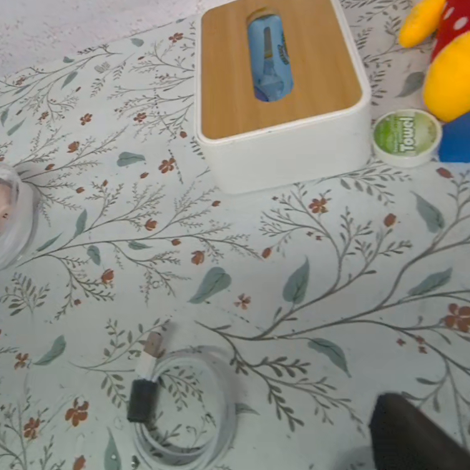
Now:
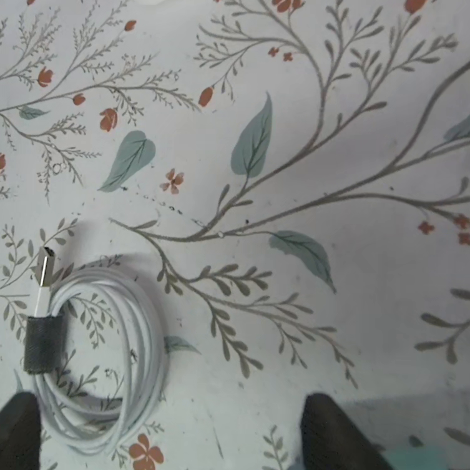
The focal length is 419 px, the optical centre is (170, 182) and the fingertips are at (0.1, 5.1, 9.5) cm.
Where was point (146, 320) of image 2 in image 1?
[224, 389]
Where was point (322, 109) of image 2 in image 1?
[339, 270]
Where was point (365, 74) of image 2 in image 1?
[363, 254]
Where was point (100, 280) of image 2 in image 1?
[195, 357]
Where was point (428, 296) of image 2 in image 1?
[404, 381]
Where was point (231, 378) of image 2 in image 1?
[282, 432]
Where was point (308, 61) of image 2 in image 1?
[330, 242]
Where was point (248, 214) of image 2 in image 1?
[294, 326]
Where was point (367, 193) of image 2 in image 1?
[367, 320]
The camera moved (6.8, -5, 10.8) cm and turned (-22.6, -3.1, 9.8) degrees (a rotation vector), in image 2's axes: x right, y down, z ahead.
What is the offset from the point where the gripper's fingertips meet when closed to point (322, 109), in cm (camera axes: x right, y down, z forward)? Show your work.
In image 1: (339, 270)
Lens distortion: small
With the camera's turn undone = (339, 270) rotated by (22.6, 3.1, -9.8) degrees = (366, 70)
Disparity in x = 366 - 322 = 44 px
Pixels from centre = 366 - 170 = 196 px
Depth = (focal length * move right - pixels from centre * move ahead) / disparity = (419 * 6.8 - 196 * 10.8) / 44 = (2849.2 - 2116.8) / 44 = 732.4 / 44 = 16.6 cm
Right of the camera: about 6.0 cm
Down from the camera: about -2.7 cm
From the fingertips = (right, down, depth) - fingertips = (6.0, -2.7, 16.6) - (0.1, 5.1, 9.5) = (5.9, -7.8, 7.1) cm
Between the fingers? no
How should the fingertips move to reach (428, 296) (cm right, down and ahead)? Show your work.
In image 1: (404, 381)
Lens distortion: small, but non-square pixels can throw off triangulation
Estimated depth: about 13.3 cm
Right of the camera: about 8.2 cm
Down from the camera: about 3.4 cm
From the fingertips = (right, down, depth) - fingertips = (8.2, 3.4, 13.3) - (0.1, 5.1, 9.5) = (8.1, -1.7, 3.8) cm
Between the fingers? no
